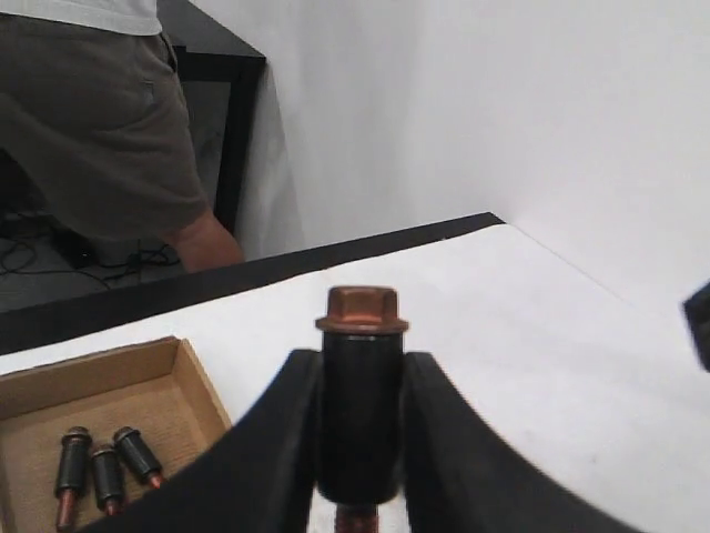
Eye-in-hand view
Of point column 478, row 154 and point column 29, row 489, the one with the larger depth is point column 478, row 154.
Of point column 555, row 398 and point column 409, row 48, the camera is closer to point column 555, row 398.
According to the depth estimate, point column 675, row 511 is 50 cm from the camera.
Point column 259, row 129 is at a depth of 153 cm.
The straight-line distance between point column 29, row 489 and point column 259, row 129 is 125 cm.
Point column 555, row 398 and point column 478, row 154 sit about 48 cm from each other.
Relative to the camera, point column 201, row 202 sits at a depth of 96 cm.
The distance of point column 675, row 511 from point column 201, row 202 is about 79 cm.
